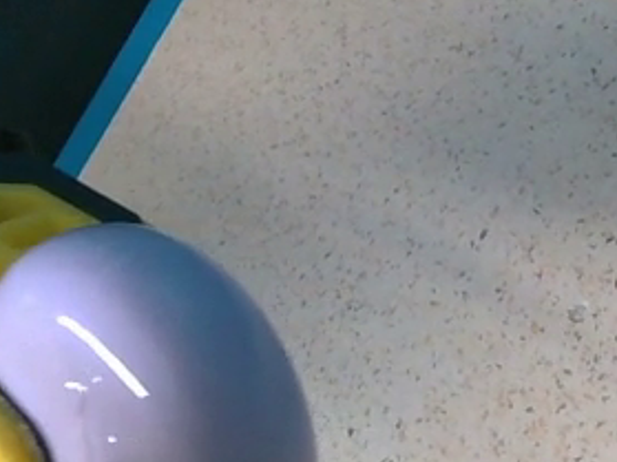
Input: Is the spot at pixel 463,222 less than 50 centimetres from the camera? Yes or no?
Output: yes
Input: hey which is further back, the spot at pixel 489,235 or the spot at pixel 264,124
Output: spot at pixel 264,124
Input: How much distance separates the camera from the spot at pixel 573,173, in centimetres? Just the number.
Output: 35.6
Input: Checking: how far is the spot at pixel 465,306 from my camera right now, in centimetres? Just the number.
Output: 36.9
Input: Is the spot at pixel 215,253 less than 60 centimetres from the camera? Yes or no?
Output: yes
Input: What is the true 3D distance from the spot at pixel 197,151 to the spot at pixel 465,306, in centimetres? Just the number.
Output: 26.5
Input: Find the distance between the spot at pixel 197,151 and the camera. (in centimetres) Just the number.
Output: 57.7
